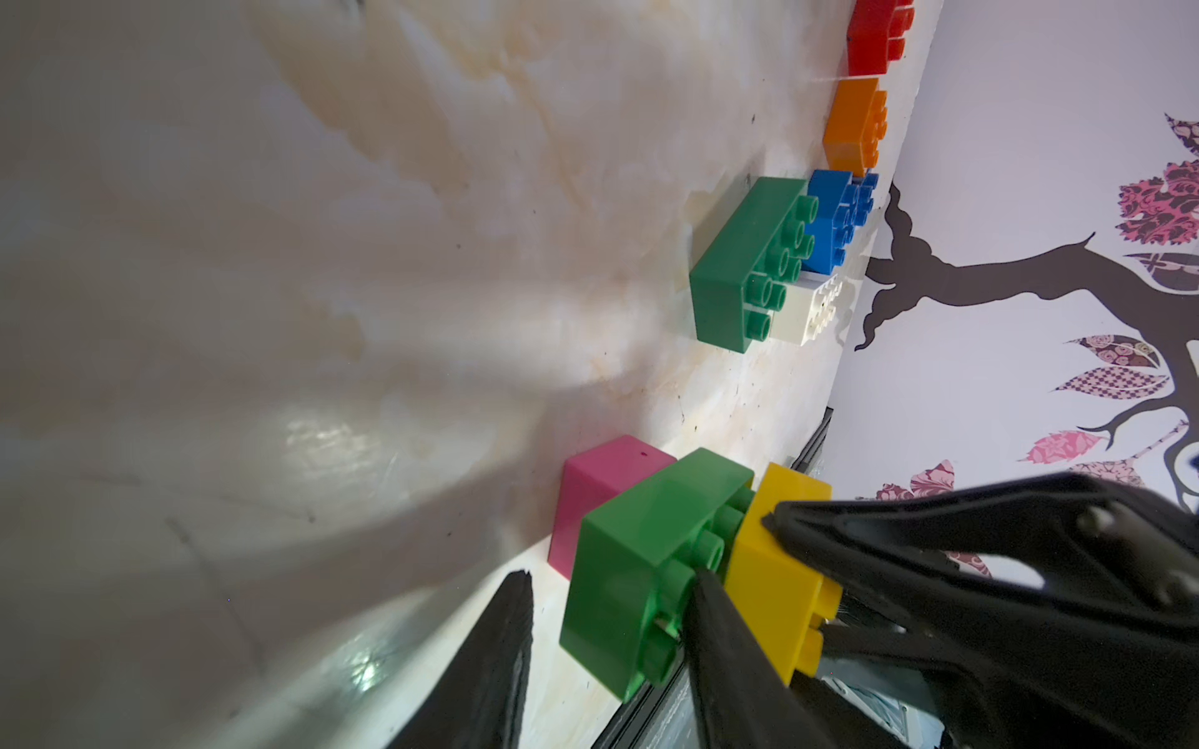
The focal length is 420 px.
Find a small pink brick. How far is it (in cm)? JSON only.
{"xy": [614, 466], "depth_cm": 11.2}
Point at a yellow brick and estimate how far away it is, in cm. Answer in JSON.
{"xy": [784, 599], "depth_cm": 9.2}
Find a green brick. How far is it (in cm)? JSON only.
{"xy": [755, 256], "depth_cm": 13.7}
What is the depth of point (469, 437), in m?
0.081
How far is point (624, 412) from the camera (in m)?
0.129
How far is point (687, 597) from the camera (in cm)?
8.3
